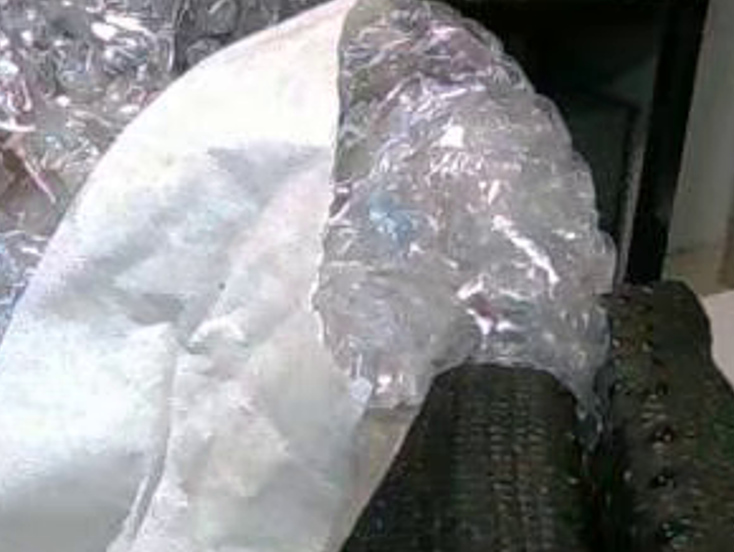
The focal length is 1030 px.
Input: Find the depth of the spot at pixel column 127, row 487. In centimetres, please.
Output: 11.3
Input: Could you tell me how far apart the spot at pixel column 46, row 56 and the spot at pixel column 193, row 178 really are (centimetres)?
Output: 3.1
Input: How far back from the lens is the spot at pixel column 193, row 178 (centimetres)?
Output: 11.1
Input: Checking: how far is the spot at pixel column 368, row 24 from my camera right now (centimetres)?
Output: 11.7
